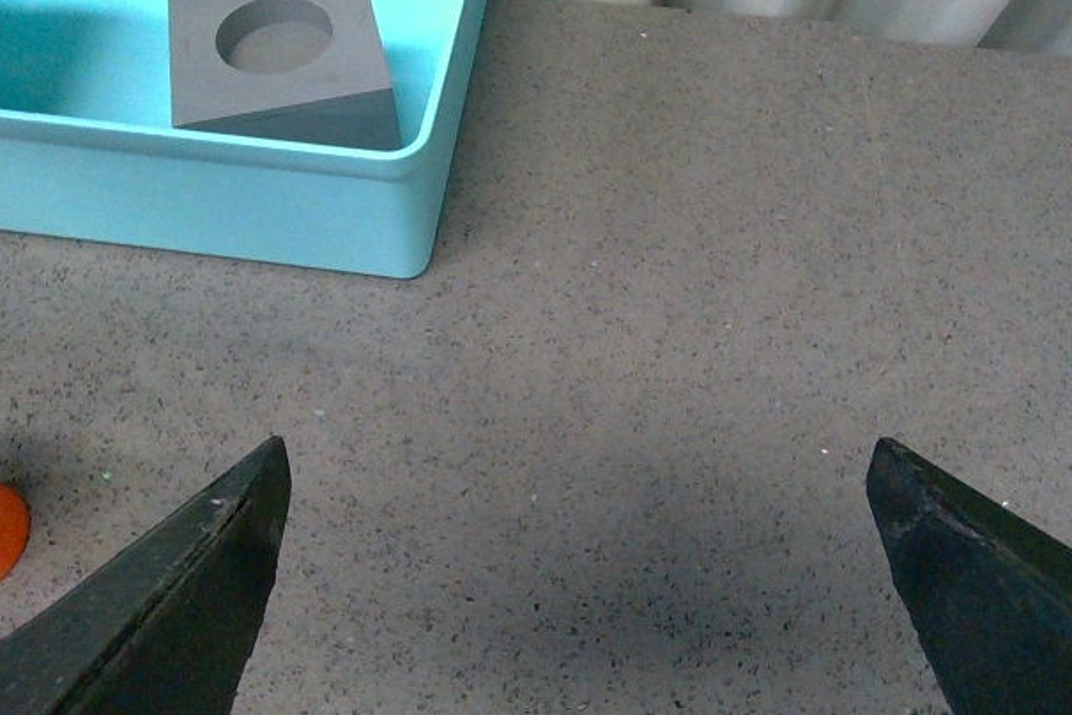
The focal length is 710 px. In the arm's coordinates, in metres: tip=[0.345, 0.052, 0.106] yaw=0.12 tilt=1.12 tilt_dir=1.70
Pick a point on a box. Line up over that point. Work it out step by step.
Box: pixel (59, 140)
Where the gripper would land: (527, 651)
Offset right in the image ≈ -0.180 m
Offset up in the image ≈ 0.157 m
Image right, in the arm's axes = (cos(yaw), sin(yaw)) = (cos(0.12), sin(0.12)) = (0.993, 0.120)
Image up, in the arm's axes = (-sin(yaw), cos(yaw)) = (-0.120, 0.993)
Move = offset right × image right + offset up × image up = -0.180 × (0.993, 0.120) + 0.157 × (-0.120, 0.993) = (-0.198, 0.134) m
Target = tip + move = (0.345, 0.052) + (-0.198, 0.134) = (0.147, 0.186) m
Distance to move = √((-0.198)² + 0.134²) = 0.239 m
Lined up before the move (within 0.02 m)? 0.239 ≥ 0.02, so no
